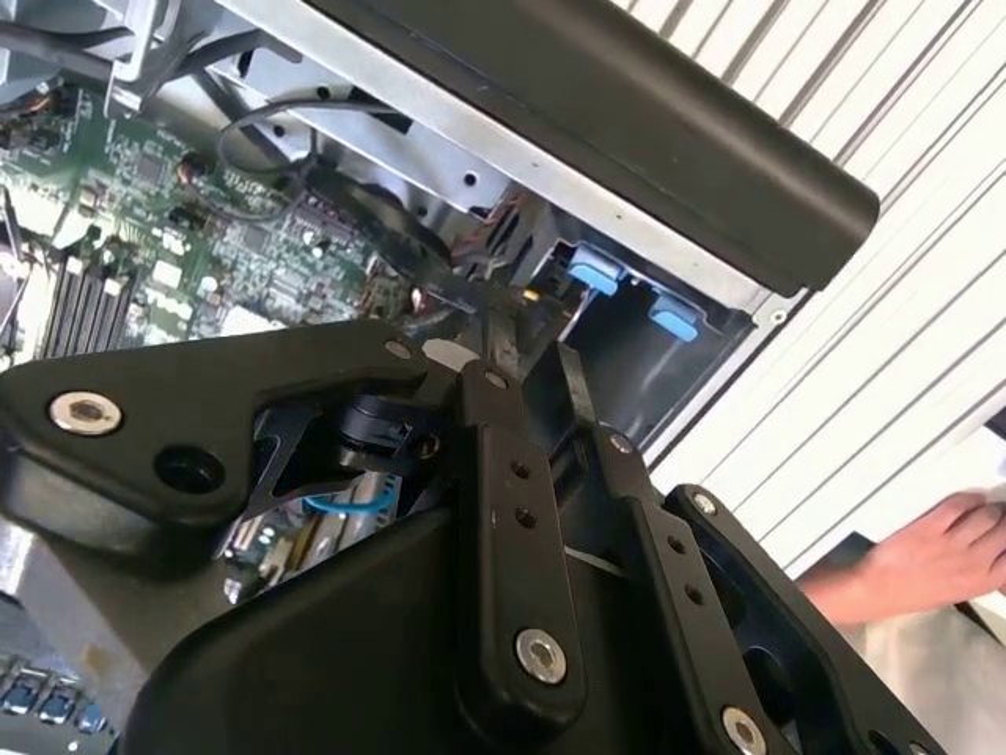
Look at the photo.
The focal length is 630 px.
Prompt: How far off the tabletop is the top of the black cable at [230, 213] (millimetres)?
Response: about 20 mm

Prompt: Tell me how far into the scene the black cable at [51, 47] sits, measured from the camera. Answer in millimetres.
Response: about 220 mm

